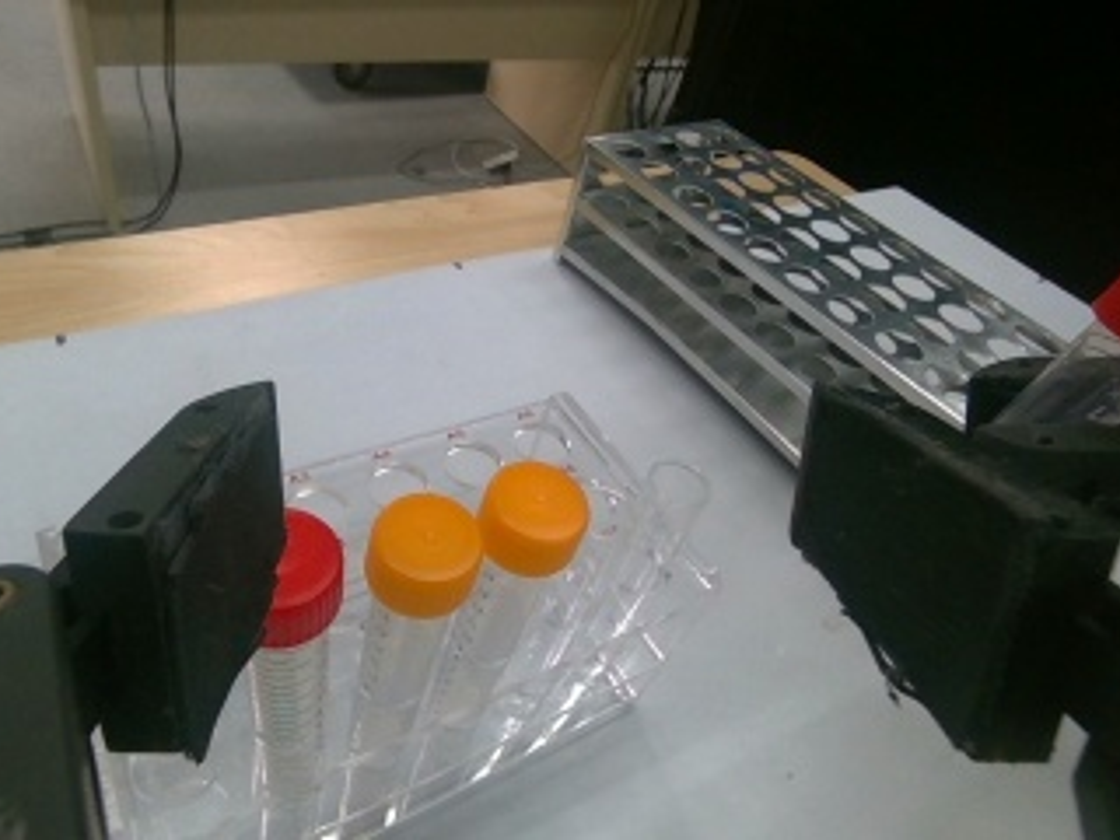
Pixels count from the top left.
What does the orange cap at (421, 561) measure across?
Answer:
Something like 2.0 cm.
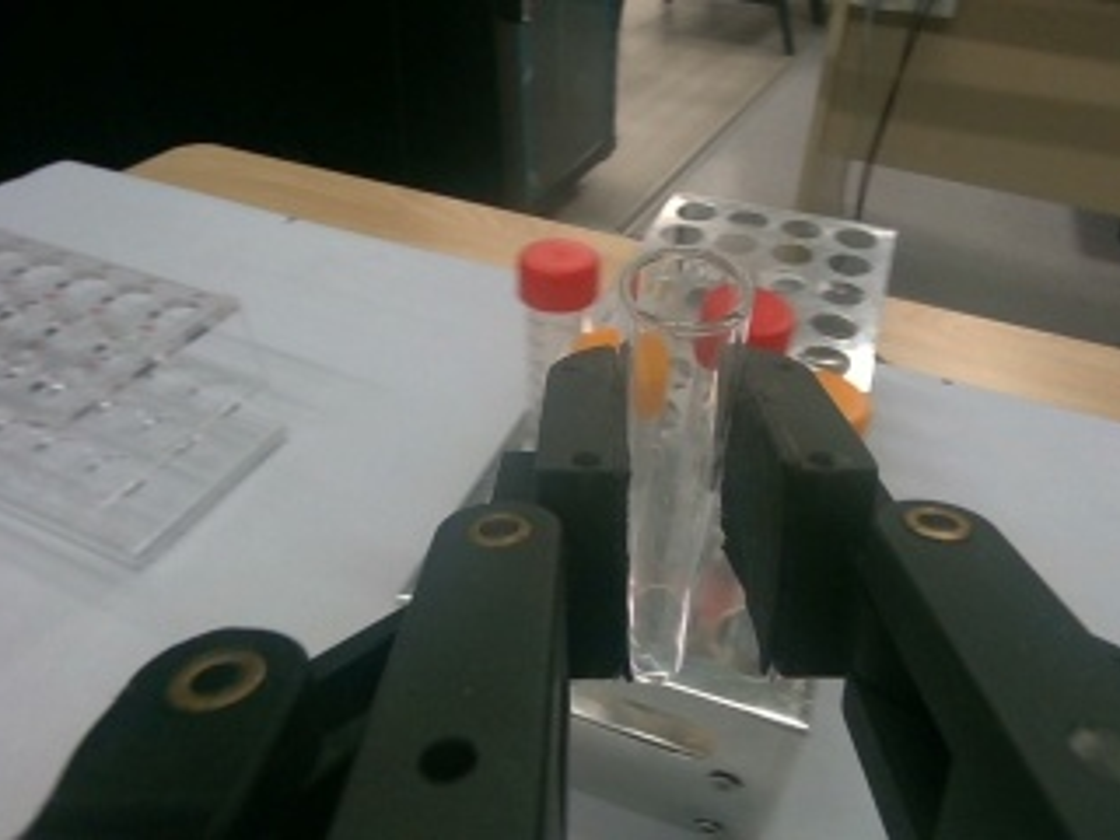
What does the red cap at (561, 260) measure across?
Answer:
Something like 1.9 cm.
